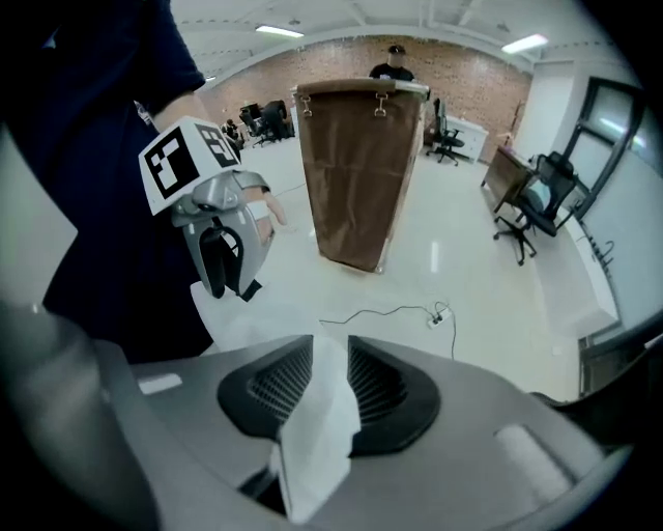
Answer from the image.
Which is closer: pixel (311, 306), pixel (462, 187)? Answer: pixel (311, 306)
In this picture, how far from the camera is pixel (369, 169), in millimetres? Roughly is fine. Answer: 470 millimeters
Compute the depth of pixel (342, 116) in camera coordinates. Answer in millimetres. Roughly is fine. Answer: 359 millimeters
